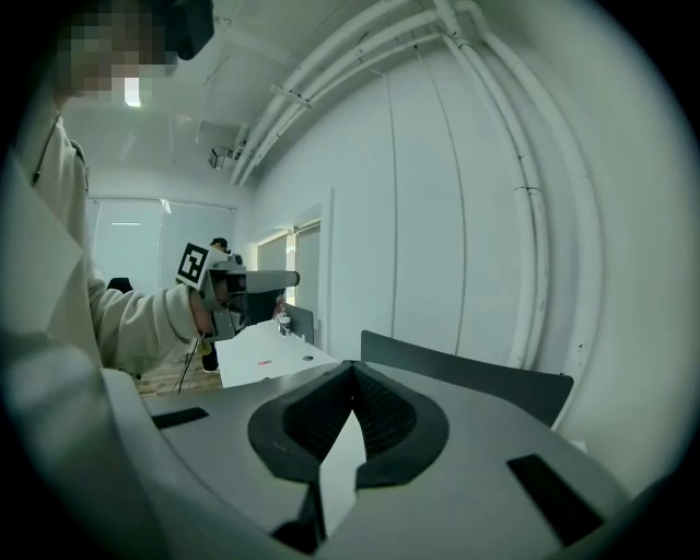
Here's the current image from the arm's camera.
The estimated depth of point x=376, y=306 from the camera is 0.93m.
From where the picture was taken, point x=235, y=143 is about 2.02m away.
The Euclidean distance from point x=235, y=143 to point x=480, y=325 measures 3.83m.
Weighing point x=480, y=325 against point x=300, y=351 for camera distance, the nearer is point x=480, y=325.
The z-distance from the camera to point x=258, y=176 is 2.82m.
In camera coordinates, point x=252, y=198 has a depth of 2.83m.
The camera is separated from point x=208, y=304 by 0.21m.
